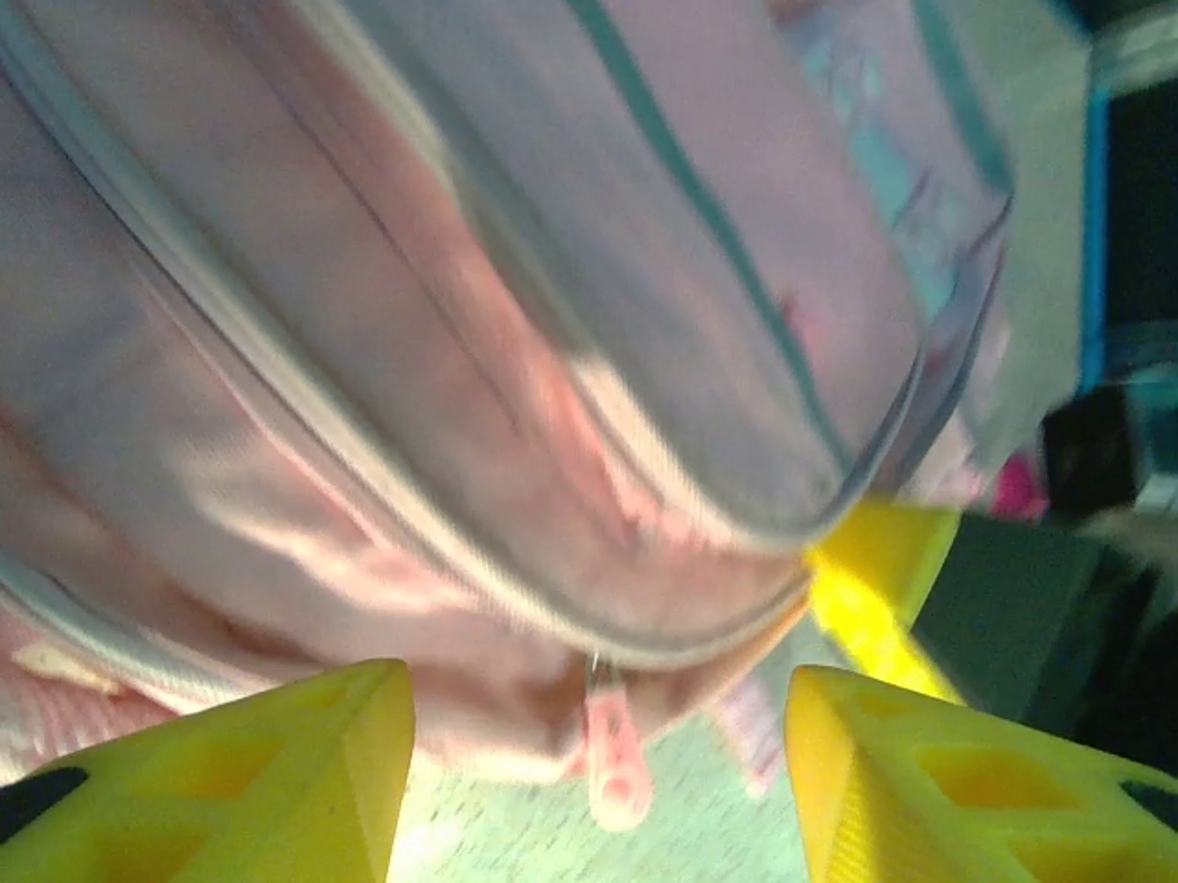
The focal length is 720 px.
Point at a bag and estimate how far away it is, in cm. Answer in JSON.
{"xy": [623, 219], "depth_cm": 14.4}
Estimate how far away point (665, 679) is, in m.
0.183
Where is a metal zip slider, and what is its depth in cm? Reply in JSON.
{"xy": [619, 773], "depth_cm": 16.2}
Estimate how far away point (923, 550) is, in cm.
17.2
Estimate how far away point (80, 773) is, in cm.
6.4
